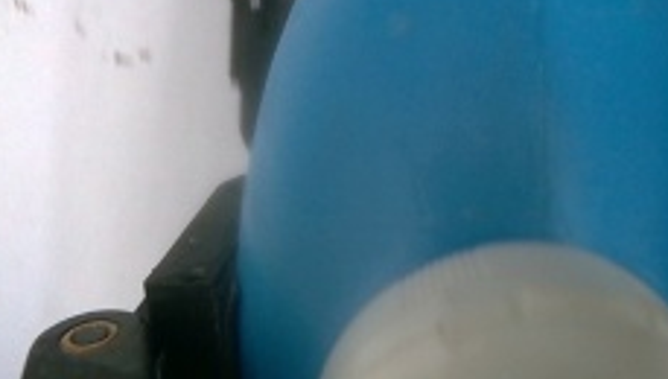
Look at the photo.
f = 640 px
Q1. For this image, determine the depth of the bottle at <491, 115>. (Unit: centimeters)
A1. 6.9 centimeters

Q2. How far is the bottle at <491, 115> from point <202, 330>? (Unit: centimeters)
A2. 4.3 centimeters

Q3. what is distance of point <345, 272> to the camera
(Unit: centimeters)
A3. 7.2 centimeters

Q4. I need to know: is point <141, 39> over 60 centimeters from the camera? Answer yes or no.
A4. No

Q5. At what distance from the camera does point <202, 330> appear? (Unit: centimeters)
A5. 7.9 centimeters

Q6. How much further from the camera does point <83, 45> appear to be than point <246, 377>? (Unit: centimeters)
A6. 20.8 centimeters

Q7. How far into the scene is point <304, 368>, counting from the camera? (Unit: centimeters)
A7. 7.4 centimeters

